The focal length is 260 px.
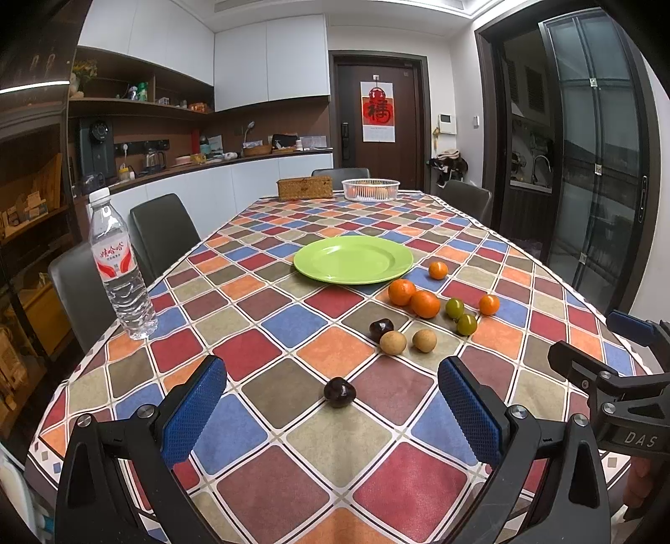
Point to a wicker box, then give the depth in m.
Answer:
(305,187), 1.120 m

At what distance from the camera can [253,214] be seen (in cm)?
94.3

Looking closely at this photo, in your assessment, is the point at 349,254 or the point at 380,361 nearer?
the point at 380,361

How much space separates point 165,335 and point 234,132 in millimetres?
2426

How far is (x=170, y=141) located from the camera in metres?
1.566

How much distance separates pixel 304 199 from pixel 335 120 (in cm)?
146.7

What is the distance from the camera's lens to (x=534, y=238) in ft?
6.349

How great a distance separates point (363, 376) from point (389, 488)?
121 millimetres

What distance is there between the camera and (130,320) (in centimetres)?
28.3

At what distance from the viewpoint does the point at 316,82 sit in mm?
1639

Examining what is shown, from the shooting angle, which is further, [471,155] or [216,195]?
[471,155]

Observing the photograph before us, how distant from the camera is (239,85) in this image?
160.7 centimetres

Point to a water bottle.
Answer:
(119,268)

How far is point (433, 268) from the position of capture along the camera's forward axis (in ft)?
1.361

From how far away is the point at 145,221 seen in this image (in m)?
0.893

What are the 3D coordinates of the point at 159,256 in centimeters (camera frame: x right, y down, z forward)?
(-76.2, -12.2, 94.8)

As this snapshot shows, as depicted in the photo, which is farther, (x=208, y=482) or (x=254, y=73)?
(x=254, y=73)

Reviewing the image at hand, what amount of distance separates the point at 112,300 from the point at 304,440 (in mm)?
309

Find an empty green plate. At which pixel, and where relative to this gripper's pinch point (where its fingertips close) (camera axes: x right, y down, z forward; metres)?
(354, 260), offset (0.043, -0.081, 0.364)

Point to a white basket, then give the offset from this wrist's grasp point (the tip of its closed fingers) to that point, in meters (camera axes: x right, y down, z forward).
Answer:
[371, 189], offset (0.162, -0.425, 0.875)

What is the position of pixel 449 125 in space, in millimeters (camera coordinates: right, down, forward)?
(1171, -1576, 2010)
